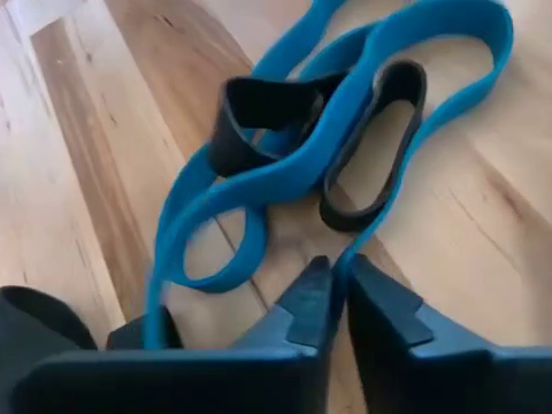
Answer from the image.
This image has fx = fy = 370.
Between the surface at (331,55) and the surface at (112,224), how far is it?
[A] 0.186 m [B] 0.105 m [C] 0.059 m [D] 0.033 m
B
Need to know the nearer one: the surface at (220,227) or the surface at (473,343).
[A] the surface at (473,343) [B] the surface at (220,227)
A
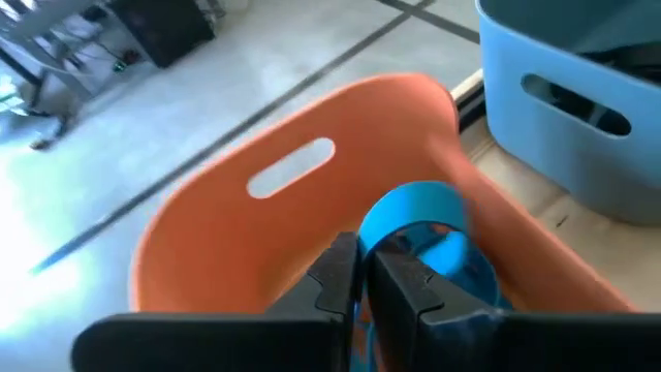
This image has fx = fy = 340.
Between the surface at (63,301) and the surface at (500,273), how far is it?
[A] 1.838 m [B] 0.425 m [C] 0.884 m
A
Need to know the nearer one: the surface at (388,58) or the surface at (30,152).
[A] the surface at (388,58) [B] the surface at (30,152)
A
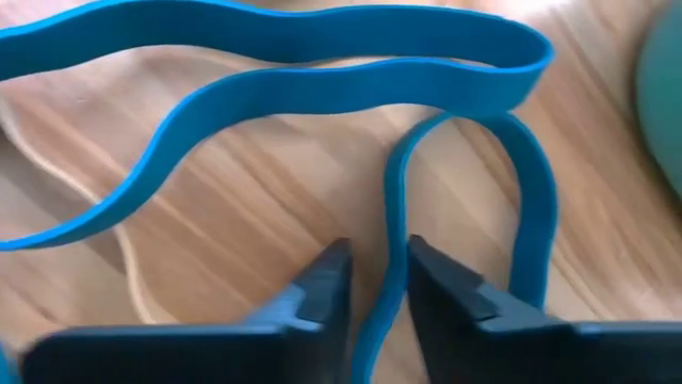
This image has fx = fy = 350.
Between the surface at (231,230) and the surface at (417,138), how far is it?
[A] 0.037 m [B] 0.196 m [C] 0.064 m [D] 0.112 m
C
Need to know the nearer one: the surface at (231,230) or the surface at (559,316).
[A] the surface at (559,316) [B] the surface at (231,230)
B
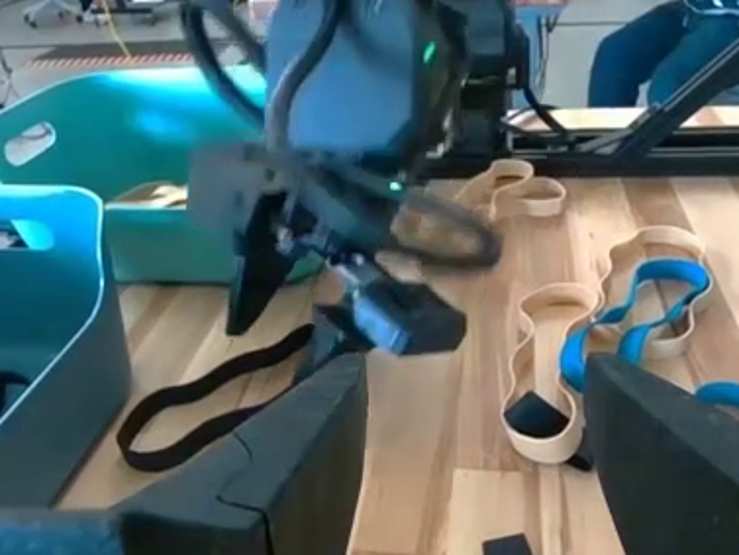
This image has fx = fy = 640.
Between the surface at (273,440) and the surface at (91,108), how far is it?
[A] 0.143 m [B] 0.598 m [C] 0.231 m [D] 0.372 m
B
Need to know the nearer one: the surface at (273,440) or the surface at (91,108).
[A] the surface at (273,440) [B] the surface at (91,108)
A
